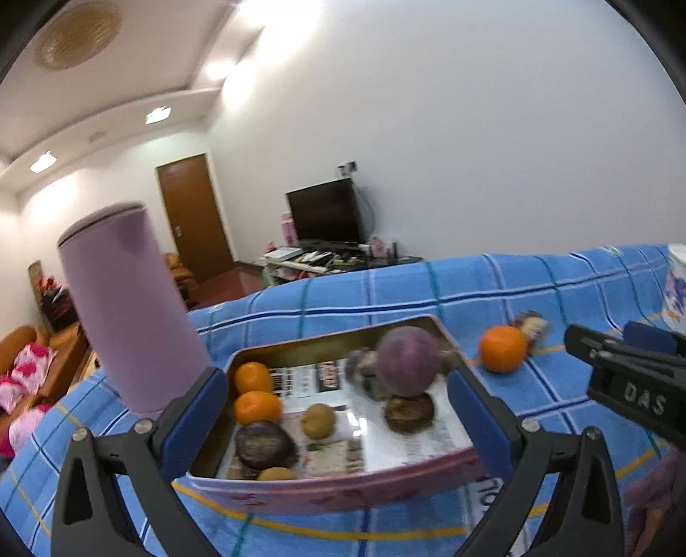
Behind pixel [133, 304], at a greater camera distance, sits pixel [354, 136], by one hundred forty centimetres.
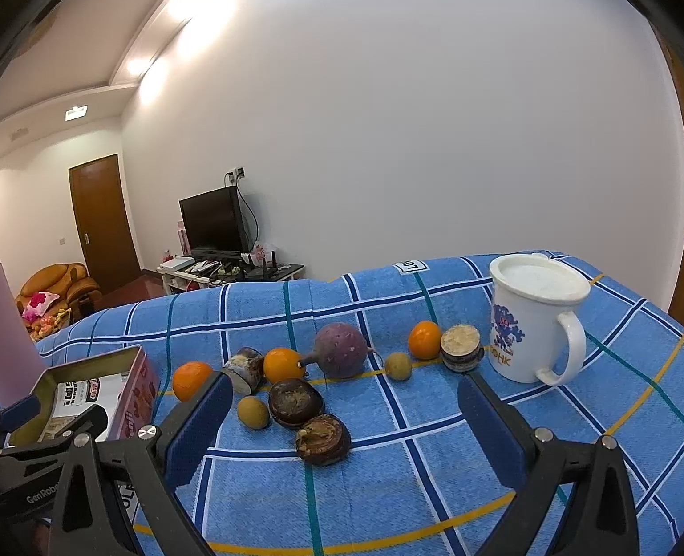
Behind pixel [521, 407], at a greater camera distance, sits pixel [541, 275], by three centimetres.
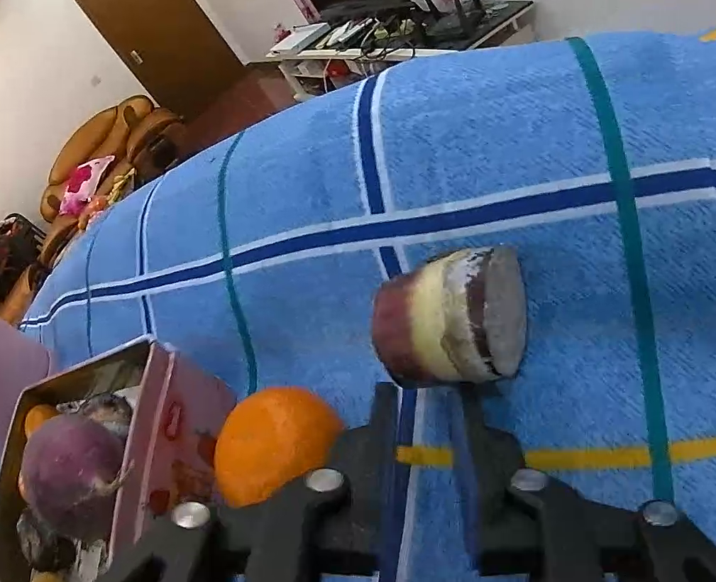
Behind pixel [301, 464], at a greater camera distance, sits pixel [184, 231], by nine centimetres.
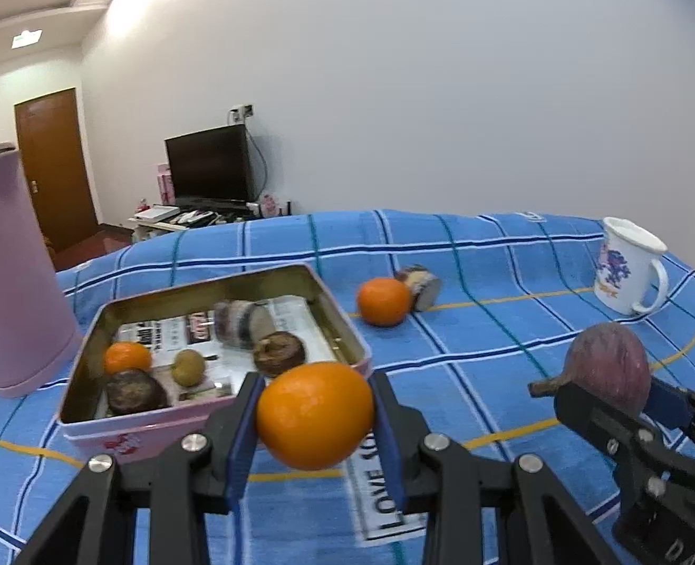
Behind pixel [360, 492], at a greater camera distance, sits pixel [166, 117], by one hundred seventy-eight centimetres.
